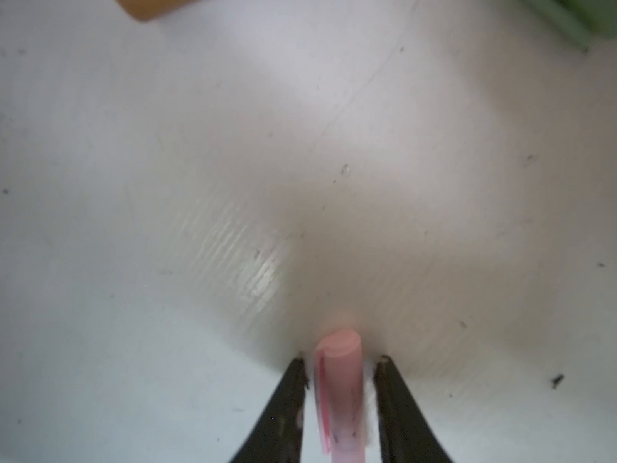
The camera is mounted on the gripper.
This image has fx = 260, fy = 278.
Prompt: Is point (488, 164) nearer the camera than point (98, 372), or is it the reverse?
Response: point (488, 164)

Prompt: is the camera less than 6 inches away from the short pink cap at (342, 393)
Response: Yes.

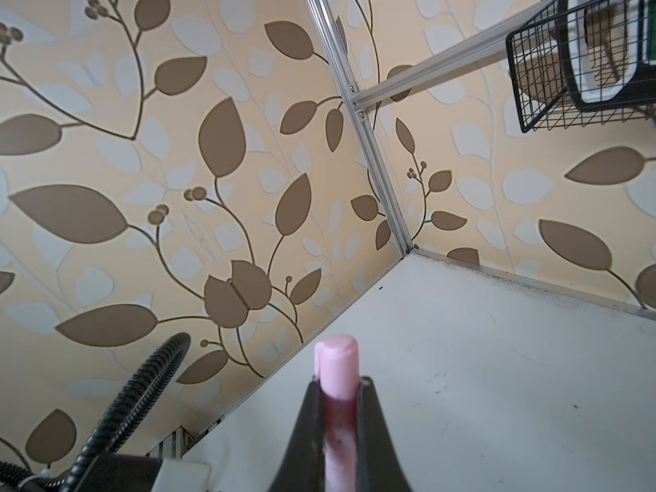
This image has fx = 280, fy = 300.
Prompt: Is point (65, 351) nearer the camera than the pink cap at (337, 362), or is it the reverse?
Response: pink cap at (337, 362)

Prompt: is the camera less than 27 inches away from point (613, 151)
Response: Yes.

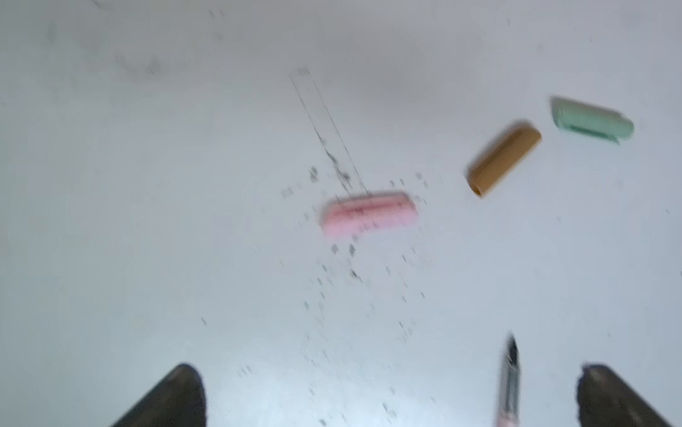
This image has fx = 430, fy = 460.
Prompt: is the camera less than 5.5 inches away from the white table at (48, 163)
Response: No.

